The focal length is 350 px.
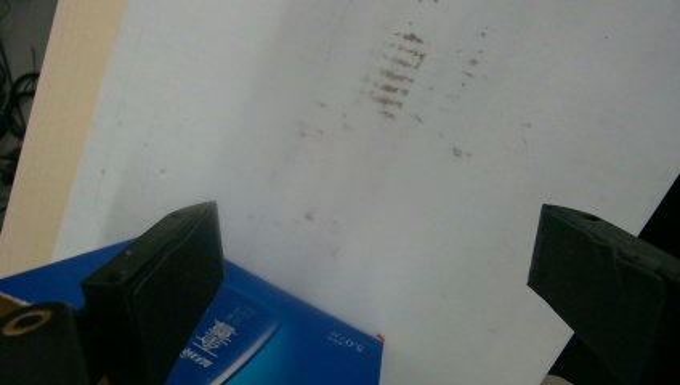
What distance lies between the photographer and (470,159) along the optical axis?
0.30 m

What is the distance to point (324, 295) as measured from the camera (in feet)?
1.10

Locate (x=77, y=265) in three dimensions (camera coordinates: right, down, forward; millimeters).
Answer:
(-188, 52, 247)

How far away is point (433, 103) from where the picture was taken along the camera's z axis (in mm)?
298

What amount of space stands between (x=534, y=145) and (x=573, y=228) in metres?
0.24

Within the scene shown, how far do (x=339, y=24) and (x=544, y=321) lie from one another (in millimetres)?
318

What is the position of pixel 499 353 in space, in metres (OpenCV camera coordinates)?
(0.146, 0.147, 0.317)

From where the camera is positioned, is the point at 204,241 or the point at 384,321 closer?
the point at 204,241

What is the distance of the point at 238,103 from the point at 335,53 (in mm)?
102

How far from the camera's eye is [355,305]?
332 millimetres

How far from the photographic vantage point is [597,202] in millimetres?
287

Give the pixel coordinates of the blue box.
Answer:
(263, 337)

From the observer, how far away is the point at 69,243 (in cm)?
37.7

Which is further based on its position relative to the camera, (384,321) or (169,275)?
(384,321)

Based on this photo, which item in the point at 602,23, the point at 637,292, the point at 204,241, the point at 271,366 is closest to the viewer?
the point at 637,292

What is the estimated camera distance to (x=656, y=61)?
26.7 centimetres

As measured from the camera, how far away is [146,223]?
0.36 meters

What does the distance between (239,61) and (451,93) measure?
0.19m
